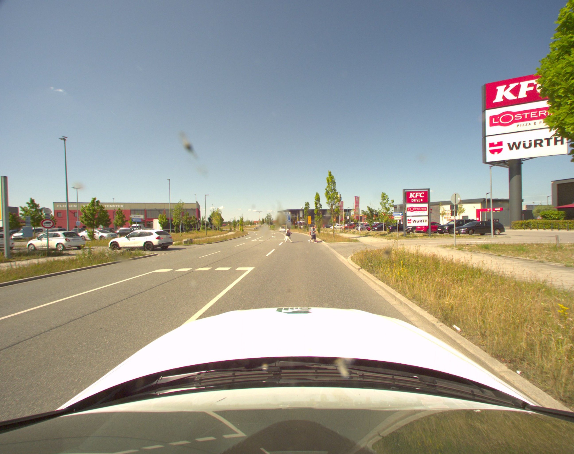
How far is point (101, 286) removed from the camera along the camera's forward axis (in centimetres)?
579

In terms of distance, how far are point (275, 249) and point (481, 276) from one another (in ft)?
35.1

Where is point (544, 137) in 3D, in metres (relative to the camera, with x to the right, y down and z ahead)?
(2.85, -0.97, 2.41)

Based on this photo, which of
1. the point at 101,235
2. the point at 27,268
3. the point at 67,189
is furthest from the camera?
the point at 101,235

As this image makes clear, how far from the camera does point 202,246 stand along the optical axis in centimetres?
1892

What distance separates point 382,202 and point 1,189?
33017 millimetres

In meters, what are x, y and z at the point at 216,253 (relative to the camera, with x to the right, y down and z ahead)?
(-4.35, 1.62, 12.56)

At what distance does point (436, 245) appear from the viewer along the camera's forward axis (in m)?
12.6

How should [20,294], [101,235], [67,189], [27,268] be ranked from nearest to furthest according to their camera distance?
[20,294]
[27,268]
[67,189]
[101,235]

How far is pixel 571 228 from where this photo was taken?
23.9 metres

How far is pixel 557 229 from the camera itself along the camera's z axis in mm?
24958

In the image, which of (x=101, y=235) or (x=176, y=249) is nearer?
(x=176, y=249)

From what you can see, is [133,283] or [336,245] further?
[336,245]

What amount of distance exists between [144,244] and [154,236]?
3.02ft

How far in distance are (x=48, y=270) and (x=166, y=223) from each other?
32.1m

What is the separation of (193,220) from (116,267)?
51.0 m

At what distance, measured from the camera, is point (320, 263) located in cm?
868

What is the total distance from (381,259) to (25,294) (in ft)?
32.5

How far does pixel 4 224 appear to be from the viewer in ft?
39.3

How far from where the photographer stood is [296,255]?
1108 cm

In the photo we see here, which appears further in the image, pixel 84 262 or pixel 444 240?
pixel 444 240

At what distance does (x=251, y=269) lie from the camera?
7.66 meters

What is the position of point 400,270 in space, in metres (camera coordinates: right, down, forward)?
(2.83, 1.14, 5.55)
